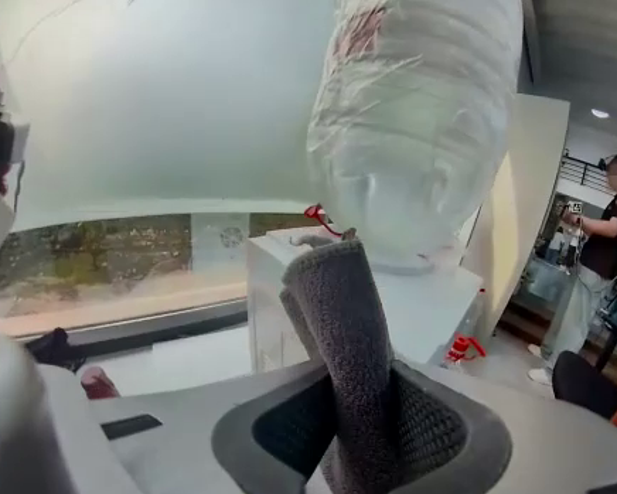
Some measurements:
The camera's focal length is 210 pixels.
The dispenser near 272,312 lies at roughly 27.9 centimetres from the camera.
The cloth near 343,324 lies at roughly 8.0 centimetres from the camera.
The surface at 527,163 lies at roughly 83.8 centimetres from the camera.
